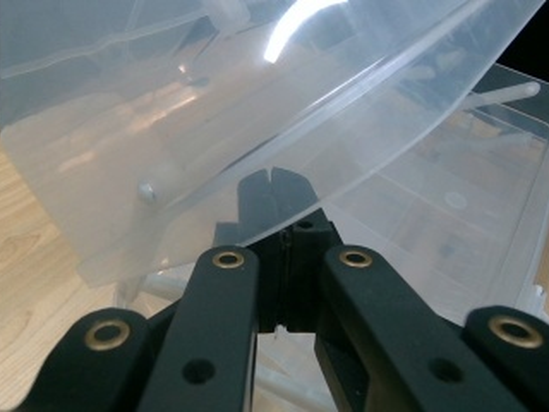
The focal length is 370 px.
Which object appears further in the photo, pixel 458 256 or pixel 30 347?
pixel 458 256

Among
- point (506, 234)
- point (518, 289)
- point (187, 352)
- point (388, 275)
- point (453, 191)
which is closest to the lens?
point (187, 352)

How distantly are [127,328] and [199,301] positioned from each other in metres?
0.013

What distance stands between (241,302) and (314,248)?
3.0 cm

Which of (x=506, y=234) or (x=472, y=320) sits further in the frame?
(x=506, y=234)

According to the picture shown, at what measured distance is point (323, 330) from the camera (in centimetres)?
8.5

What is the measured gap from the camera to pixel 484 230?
408 mm

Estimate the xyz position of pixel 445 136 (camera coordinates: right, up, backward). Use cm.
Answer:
(22.0, 9.0, -50.3)

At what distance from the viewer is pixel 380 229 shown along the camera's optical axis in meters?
0.383

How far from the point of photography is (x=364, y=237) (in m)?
0.372

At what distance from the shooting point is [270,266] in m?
0.089

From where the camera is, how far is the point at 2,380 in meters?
0.241

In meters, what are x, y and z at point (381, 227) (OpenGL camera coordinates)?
(0.107, -0.022, -0.385)

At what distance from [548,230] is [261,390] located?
0.367 metres

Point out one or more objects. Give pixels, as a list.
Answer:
- lid (222, 129)

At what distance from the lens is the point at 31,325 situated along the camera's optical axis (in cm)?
26.9

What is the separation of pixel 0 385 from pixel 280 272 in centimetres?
26.5

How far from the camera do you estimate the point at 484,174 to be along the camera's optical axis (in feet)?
1.525
